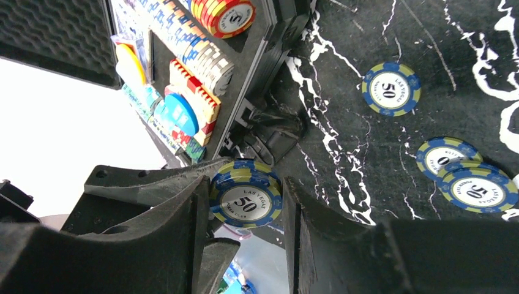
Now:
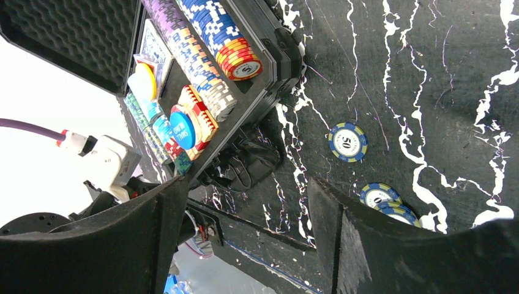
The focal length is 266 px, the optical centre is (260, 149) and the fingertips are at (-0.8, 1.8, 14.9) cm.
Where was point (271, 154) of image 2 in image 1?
[291, 123]
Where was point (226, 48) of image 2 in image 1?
out of view
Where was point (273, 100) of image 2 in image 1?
[280, 54]
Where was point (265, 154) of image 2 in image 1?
[284, 124]
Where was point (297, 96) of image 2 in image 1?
[311, 41]
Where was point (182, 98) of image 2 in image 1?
[172, 76]
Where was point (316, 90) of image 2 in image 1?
[335, 26]
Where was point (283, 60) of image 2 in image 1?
out of view
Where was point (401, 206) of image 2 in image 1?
[482, 164]
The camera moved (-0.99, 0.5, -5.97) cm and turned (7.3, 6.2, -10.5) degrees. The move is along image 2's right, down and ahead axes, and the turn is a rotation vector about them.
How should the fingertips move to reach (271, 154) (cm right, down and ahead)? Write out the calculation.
Match in image 1: (291, 123)
Lens distortion: small
Without the rotation = (291, 123) rotated by (-7.3, -6.2, 10.5) degrees = (263, 160)
Parallax in x = 263 - 271 = -8 px, too small to triangulate
Depth by eye: about 32.0 cm
Right of the camera = (x - centre x) * depth / focal length = (271 - 260) * 32.0 / 266 = 1.3 cm
Down from the camera = (y - centre y) * depth / focal length = (154 - 149) * 32.0 / 266 = 0.6 cm
From the fingertips = (right, down, depth) - fingertips = (1.3, 0.6, 32.0) - (-0.8, 1.8, 14.9) = (2.1, -1.2, 17.1) cm
Between the fingers? no
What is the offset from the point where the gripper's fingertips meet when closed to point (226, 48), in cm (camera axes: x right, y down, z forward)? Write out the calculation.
Match in image 1: out of view, so can't triangulate
Depth by eye: about 23.8 cm
Right of the camera = (x - centre x) * depth / focal length = (226 - 260) * 23.8 / 266 = -3.0 cm
Down from the camera = (y - centre y) * depth / focal length = (48 - 149) * 23.8 / 266 = -9.0 cm
From the fingertips = (right, down, depth) - fingertips = (-3.0, -9.0, 23.8) - (-0.8, 1.8, 14.9) = (-2.2, -10.8, 8.9) cm
Between the fingers? no
